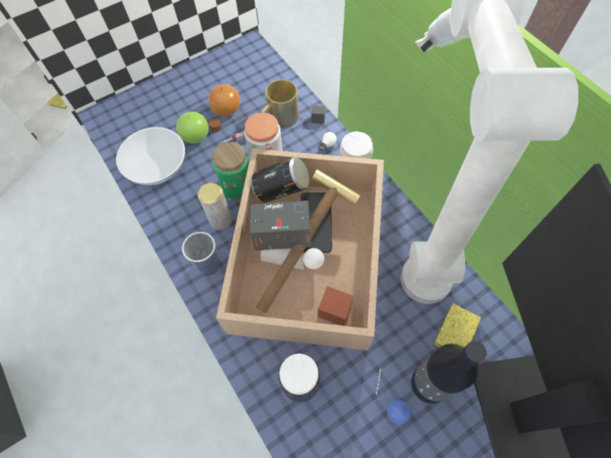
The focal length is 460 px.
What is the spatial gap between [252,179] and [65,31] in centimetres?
58.1

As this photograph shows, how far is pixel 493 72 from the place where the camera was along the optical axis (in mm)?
525

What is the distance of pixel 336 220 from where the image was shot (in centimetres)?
110.0

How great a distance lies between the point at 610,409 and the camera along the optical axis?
641mm

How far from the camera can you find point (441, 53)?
1290 mm

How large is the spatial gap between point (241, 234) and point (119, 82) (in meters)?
0.643

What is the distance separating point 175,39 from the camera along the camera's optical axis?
127.4cm

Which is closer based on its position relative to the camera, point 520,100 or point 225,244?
point 520,100

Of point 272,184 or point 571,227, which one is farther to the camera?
point 272,184

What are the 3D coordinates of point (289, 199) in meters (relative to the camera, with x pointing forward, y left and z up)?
(1.128, 0.040, 0.072)

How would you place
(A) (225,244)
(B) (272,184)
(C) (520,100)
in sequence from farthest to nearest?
(A) (225,244)
(B) (272,184)
(C) (520,100)

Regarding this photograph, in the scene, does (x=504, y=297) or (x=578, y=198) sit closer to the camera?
(x=578, y=198)

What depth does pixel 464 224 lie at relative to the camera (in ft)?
2.418

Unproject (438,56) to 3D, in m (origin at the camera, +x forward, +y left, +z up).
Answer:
(1.308, -0.376, 0.491)

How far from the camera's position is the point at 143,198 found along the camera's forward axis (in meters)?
1.142

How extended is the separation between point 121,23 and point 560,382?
4.039 feet

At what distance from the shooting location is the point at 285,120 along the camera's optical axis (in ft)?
3.953

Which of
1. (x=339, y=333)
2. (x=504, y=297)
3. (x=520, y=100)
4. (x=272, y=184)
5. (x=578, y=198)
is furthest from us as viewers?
(x=504, y=297)

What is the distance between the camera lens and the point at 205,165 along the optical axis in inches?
46.59

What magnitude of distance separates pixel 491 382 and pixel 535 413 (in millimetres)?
122

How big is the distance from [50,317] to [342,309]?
1.523 meters

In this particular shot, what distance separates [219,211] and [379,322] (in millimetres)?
425

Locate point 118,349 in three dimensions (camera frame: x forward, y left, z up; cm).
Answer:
(185.7, 75.3, -48.8)
